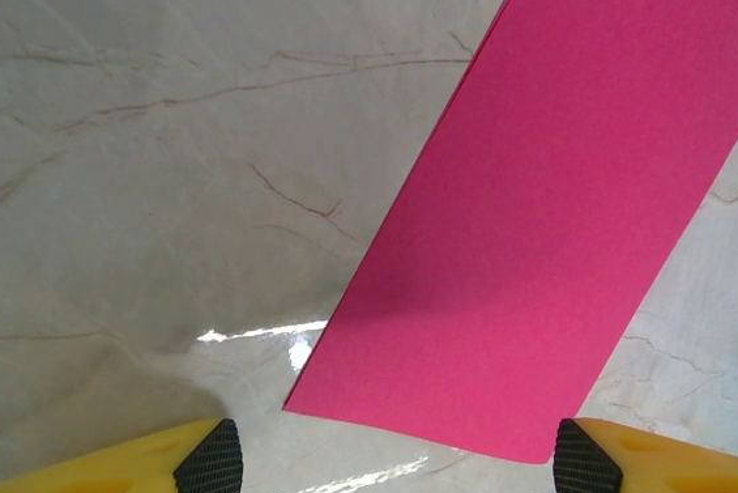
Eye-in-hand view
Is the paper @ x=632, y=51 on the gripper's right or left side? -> Right.
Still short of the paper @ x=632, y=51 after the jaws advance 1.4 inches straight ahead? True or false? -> True.
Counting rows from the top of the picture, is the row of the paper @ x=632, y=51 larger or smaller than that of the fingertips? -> Smaller.
